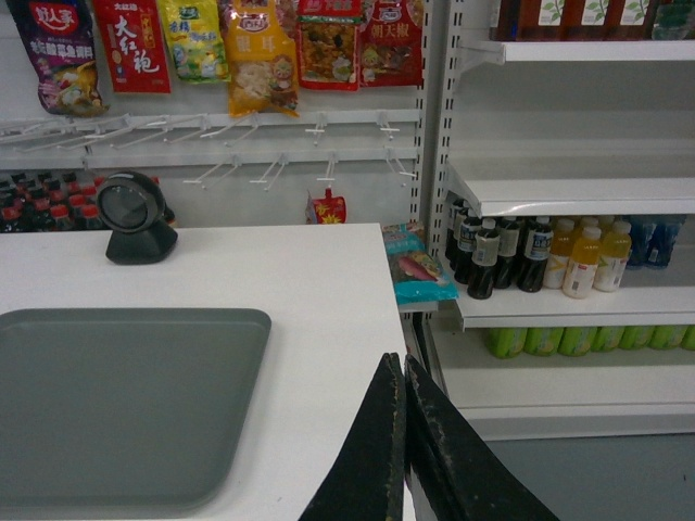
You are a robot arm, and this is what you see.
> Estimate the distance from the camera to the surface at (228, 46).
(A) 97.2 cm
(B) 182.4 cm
A
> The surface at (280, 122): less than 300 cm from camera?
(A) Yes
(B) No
A
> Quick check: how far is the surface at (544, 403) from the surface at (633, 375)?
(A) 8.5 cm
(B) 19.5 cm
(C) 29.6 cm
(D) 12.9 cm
C
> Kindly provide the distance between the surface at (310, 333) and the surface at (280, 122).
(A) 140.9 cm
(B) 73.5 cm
B
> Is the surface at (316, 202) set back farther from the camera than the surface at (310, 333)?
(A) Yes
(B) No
A
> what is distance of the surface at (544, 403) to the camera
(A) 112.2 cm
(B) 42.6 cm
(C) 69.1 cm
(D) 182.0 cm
A
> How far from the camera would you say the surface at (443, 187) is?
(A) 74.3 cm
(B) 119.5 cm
B
